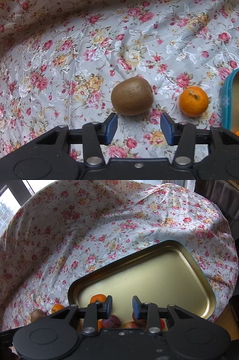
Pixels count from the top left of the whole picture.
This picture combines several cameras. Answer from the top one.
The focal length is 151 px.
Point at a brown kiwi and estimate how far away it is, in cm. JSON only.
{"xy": [131, 96], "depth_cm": 18.9}
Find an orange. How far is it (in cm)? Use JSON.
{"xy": [193, 101], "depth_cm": 19.0}
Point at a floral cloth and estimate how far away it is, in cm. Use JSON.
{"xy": [138, 19], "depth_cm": 27.1}
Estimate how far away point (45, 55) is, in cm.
27.0
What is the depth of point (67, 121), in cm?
22.7
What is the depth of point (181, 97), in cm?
20.2
